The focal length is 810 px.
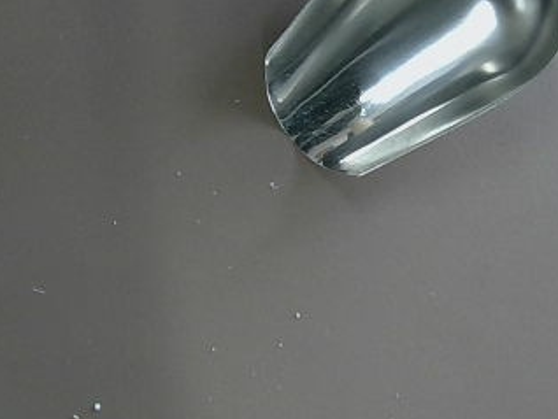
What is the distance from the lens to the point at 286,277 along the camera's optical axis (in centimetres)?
38.5

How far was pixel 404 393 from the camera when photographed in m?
0.38

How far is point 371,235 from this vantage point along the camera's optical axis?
384 mm

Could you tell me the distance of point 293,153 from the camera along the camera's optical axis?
38.5cm

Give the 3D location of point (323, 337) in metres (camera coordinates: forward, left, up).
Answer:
(0.385, -0.021, -0.061)

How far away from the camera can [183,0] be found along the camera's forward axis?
385 mm

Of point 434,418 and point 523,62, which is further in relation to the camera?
point 434,418

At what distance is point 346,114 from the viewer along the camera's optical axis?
36.6 centimetres

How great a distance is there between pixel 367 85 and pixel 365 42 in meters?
0.02

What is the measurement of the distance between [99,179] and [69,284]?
0.05 m

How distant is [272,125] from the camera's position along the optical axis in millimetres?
385

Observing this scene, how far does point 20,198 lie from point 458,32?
215 millimetres

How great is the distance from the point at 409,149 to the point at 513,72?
58 millimetres

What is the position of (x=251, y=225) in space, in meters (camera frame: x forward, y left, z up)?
(0.385, 0.013, -0.007)

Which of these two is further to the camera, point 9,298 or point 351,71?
point 9,298

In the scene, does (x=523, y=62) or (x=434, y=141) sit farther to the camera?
(x=434, y=141)

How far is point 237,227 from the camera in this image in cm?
38.5

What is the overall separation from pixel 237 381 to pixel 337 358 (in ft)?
0.16

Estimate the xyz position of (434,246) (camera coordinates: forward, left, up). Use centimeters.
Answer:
(38.4, -7.4, -1.8)

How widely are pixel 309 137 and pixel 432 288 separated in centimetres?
9.3

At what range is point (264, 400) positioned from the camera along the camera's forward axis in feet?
1.27
